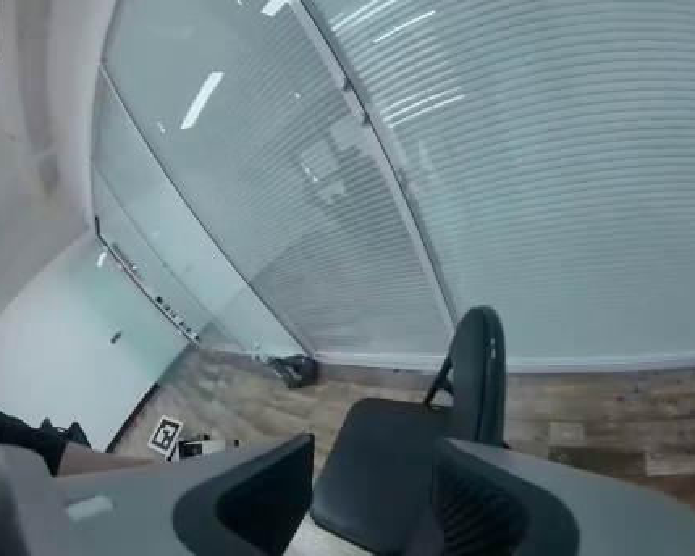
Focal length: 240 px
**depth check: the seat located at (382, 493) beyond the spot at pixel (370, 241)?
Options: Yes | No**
No

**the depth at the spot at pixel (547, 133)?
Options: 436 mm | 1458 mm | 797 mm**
436 mm

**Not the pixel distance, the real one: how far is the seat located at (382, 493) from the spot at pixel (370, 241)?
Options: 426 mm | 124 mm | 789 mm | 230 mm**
789 mm

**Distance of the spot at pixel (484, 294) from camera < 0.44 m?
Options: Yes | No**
No

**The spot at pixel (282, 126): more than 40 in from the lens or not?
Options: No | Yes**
No

